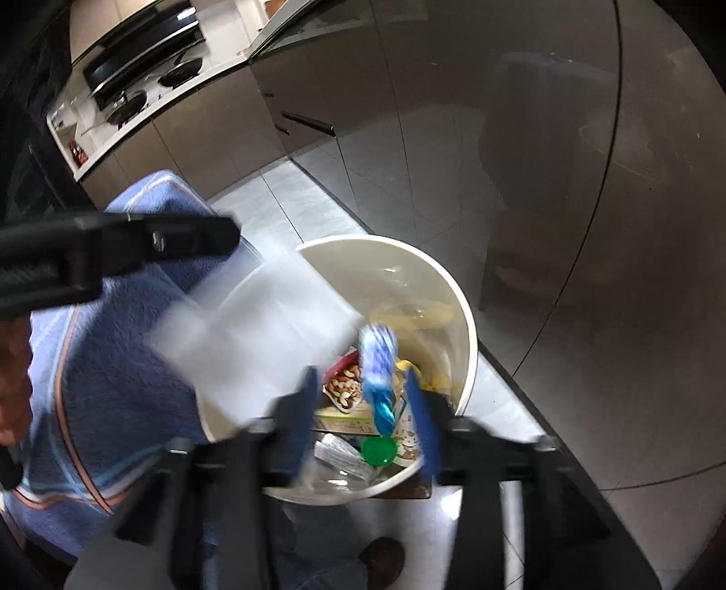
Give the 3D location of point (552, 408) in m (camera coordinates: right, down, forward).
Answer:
(0.340, 0.196, 0.395)

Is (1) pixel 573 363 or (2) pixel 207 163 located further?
(2) pixel 207 163

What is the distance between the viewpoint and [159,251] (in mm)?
67

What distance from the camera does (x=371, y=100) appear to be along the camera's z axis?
401 millimetres

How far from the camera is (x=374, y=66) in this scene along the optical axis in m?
0.33

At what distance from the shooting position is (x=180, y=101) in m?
0.95

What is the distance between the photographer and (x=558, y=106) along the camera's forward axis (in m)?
0.15

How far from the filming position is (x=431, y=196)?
435 millimetres

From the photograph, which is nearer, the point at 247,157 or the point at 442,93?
the point at 442,93

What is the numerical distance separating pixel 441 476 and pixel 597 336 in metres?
0.30

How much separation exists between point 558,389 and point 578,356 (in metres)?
0.10

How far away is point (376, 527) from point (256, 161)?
5.806 feet

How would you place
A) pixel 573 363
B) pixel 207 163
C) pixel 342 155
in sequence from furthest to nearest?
1. pixel 207 163
2. pixel 342 155
3. pixel 573 363

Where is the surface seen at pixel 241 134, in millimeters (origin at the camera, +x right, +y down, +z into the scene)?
(-710, -945, 1275)

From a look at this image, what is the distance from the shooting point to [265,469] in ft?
0.20

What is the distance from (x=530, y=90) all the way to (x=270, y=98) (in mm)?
1339

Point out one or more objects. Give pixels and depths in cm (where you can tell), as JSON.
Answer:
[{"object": "blue-and-white wrapper", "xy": [377, 363]}, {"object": "round cream bin", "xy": [467, 317], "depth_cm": 14.8}, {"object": "green round lid", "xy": [379, 452], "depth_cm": 23.0}, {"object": "pale tiled floor", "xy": [290, 199], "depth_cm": 121.0}, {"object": "stove", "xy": [149, 86]}]

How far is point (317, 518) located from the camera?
0.42 metres
